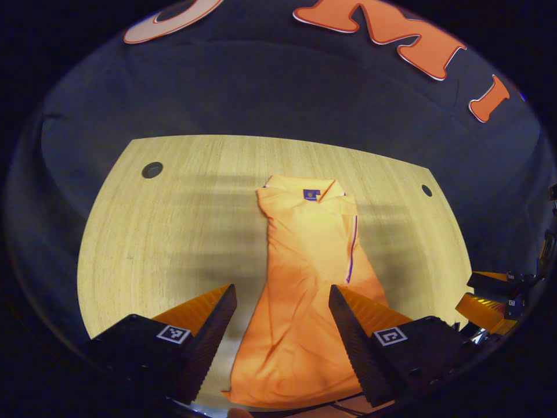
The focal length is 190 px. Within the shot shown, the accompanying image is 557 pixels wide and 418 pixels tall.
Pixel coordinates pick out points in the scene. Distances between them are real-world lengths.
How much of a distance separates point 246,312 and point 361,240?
0.28 m

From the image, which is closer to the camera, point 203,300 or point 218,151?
point 203,300

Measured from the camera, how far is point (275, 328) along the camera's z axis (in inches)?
9.44

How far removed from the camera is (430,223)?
17.71 inches

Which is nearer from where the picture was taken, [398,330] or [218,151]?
[398,330]

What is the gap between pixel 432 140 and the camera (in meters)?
0.41

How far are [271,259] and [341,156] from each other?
1.342 feet

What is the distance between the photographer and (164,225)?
0.32m

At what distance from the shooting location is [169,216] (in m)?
0.33

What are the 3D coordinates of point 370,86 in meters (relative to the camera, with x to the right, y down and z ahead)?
(0.197, -0.308, 0.283)

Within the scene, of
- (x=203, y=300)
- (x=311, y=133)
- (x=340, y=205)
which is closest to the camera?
(x=203, y=300)

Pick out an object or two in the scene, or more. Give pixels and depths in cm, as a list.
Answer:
- wooden table (172, 221): 32.6 cm
- orange polo shirt (306, 278): 29.7 cm

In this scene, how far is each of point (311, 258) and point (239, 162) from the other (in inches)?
12.05

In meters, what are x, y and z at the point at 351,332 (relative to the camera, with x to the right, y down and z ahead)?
(0.042, 0.082, 0.080)

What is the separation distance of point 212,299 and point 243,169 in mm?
367

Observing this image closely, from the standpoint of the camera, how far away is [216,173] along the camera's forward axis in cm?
41.2

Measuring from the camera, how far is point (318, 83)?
0.32 meters

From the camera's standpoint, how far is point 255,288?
286 millimetres
